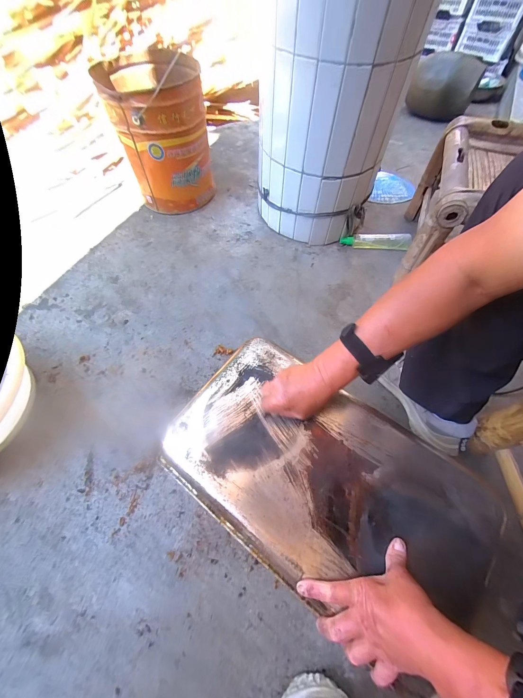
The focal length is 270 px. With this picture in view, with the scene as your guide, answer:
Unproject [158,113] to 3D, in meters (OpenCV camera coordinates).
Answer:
(-0.285, -0.650, 0.748)

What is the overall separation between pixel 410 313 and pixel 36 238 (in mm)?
2093

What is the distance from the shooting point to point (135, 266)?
2.861 feet

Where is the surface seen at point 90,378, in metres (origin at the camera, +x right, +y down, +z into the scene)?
(-0.423, 0.073, 0.670)

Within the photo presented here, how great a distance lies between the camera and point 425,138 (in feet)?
5.021

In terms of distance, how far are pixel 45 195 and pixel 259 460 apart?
2.203 m

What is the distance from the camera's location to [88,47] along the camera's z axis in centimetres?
168.6

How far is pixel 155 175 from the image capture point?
888 millimetres

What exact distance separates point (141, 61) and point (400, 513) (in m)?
1.378

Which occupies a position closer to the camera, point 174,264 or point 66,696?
point 66,696

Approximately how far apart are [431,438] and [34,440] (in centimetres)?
85.0

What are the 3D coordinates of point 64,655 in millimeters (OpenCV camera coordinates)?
(-318, 493, 436)

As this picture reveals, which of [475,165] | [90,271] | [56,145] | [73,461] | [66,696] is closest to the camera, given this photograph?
[66,696]

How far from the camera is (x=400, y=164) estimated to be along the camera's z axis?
3.394ft

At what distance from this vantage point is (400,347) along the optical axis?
35.9 cm

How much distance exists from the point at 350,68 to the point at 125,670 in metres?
1.138

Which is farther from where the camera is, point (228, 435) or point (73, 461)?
point (73, 461)

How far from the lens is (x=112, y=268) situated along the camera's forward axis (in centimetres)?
86.5

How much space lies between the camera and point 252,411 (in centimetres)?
47.1

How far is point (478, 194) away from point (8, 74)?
96.11 inches

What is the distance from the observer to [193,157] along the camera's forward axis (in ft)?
2.831

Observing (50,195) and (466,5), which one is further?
(50,195)

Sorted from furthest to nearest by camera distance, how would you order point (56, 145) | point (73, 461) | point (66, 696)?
point (56, 145), point (73, 461), point (66, 696)
